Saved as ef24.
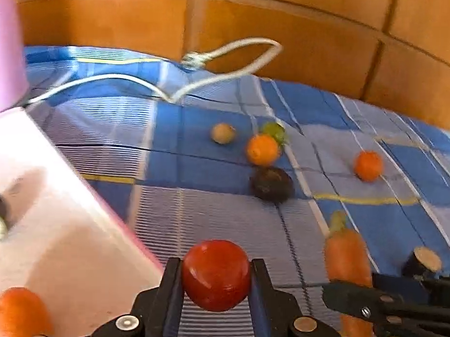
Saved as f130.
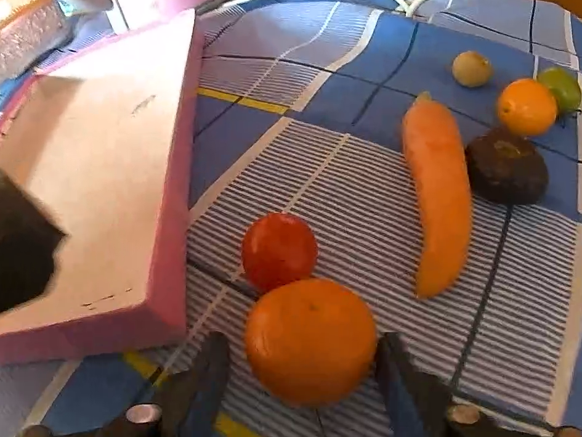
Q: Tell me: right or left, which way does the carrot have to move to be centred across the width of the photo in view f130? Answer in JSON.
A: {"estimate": "left"}
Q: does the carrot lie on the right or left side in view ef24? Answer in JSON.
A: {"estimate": "right"}
